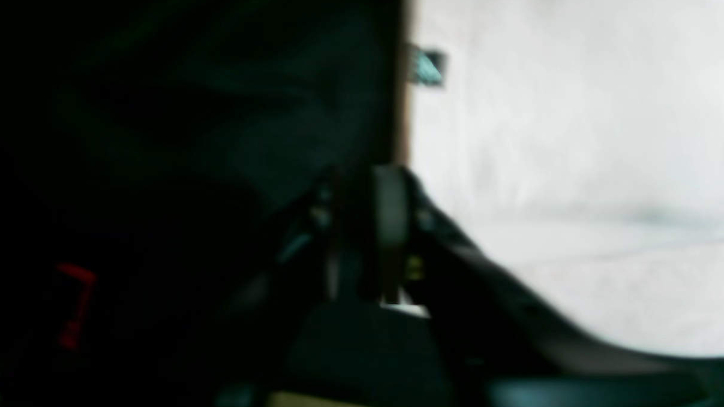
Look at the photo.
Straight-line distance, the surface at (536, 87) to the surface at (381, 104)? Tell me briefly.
~8.9 cm
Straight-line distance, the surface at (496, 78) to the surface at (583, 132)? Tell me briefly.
~5.9 cm
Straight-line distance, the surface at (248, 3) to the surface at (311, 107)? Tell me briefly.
~6.8 cm
